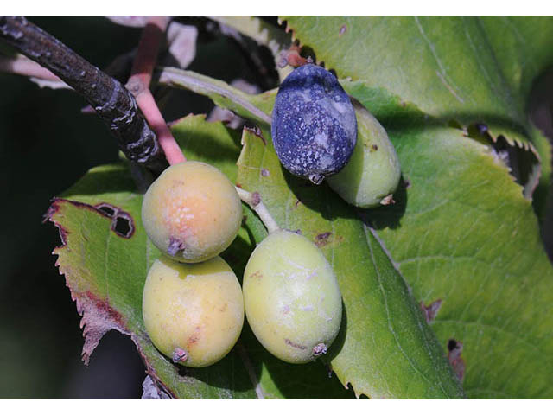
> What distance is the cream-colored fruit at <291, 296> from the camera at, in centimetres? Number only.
9.2
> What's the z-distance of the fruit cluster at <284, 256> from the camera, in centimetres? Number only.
9.3
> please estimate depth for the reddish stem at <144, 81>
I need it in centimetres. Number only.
10.4
